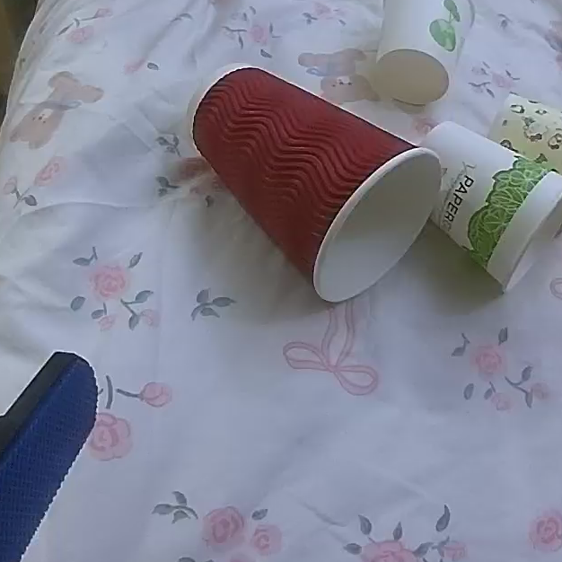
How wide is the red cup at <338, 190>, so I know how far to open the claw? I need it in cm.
7.3 cm

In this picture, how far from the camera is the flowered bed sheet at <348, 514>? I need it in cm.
21.4 cm

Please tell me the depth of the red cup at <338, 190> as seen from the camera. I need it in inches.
9.2 in

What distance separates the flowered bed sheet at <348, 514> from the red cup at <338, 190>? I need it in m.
0.143 m

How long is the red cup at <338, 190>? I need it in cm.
13.6 cm

